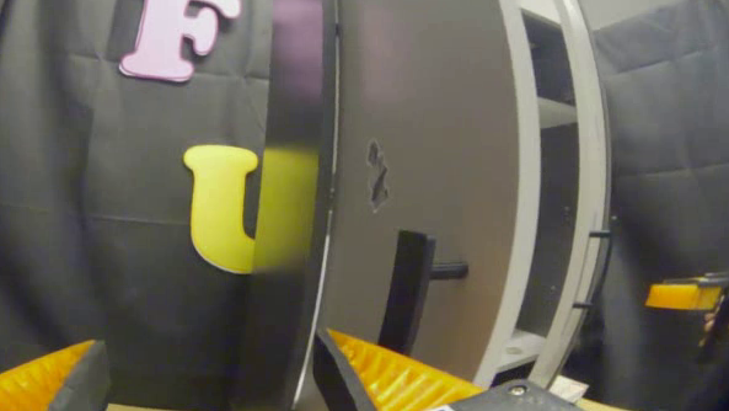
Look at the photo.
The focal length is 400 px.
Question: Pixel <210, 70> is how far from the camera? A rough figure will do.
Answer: Approx. 82 centimeters.

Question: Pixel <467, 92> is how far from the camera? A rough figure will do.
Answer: Approx. 23 centimeters.

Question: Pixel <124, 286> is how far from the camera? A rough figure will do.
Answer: Approx. 69 centimeters.

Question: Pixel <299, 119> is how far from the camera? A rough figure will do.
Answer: Approx. 47 centimeters.

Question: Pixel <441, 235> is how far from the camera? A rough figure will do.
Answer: Approx. 25 centimeters.

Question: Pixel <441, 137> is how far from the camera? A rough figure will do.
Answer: Approx. 25 centimeters.

